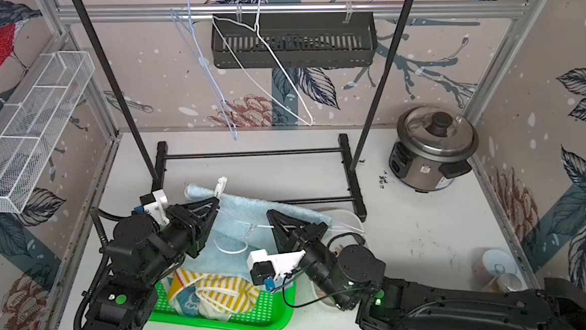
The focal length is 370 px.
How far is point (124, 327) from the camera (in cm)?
51.9
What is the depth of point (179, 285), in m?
0.813
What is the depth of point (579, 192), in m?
0.790
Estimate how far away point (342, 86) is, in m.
1.169
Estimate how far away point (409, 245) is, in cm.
96.6
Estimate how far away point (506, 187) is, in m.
1.059
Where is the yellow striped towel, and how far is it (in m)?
(227, 295), 0.821 m
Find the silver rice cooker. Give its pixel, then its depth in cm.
(435, 144), 94.8 cm
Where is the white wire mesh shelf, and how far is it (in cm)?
(3, 179), 71.7 cm
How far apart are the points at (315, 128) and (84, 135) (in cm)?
74.5
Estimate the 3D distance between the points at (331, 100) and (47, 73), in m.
0.806
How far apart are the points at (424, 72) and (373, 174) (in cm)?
35.5
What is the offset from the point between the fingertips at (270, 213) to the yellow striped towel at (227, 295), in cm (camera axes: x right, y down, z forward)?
-9.5, 20.2, 13.4
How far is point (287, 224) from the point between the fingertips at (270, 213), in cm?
3.8
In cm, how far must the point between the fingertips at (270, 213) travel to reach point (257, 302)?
29.8
